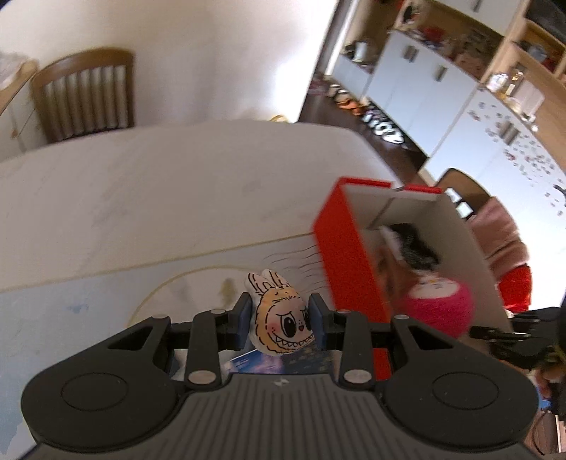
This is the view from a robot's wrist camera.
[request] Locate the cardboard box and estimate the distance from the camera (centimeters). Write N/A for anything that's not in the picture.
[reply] (348, 262), 27.7 centimeters
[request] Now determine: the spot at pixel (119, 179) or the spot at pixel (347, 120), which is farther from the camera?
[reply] the spot at pixel (347, 120)
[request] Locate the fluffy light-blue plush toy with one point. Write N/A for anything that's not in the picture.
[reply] N/A
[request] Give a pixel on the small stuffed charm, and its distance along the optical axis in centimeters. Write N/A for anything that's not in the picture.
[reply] (279, 318), 13.1 centimeters
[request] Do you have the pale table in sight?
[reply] yes
